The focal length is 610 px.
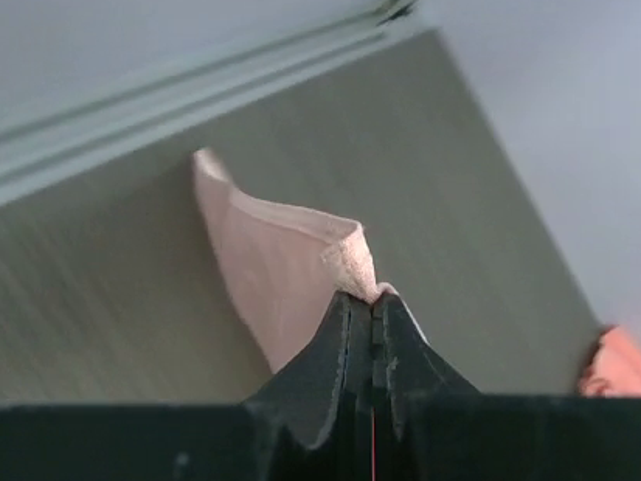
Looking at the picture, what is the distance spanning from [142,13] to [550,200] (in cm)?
57.1

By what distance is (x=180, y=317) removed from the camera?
53.0 centimetres

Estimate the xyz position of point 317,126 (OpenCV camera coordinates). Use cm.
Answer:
(-0.2, -12.3, 65.8)

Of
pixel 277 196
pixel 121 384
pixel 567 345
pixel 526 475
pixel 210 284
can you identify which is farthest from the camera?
pixel 567 345

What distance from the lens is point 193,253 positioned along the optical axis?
1.803 ft

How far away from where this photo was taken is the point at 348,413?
0.255 feet

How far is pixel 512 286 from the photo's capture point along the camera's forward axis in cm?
76.2

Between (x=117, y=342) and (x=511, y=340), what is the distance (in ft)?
1.52

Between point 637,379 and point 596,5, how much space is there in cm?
49.7

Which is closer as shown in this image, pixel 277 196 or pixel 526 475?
pixel 526 475

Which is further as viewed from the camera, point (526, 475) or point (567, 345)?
point (567, 345)

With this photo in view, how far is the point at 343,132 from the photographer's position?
0.68m

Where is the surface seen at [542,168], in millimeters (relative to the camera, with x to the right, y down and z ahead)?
(300, -97, 796)

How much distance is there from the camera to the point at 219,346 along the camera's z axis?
541 millimetres

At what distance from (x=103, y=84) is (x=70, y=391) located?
10.40 inches

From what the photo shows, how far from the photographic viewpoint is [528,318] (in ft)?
2.50

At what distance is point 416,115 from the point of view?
0.74 meters

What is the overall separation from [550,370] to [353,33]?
49.7cm

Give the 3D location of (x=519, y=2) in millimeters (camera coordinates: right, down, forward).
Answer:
(243, -292, 717)

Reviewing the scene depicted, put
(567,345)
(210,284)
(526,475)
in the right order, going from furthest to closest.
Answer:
(567,345) → (210,284) → (526,475)

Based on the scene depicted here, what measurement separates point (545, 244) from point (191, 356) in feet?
1.70

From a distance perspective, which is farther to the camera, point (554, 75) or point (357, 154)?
point (554, 75)

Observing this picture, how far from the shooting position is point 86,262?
0.50 m
